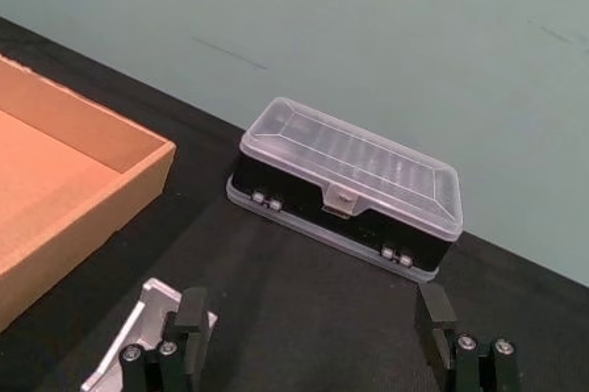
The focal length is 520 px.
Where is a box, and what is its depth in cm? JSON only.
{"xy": [325, 178], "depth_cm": 33.5}
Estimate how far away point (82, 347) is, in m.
0.232
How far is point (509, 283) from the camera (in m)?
0.377
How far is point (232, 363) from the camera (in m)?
0.250
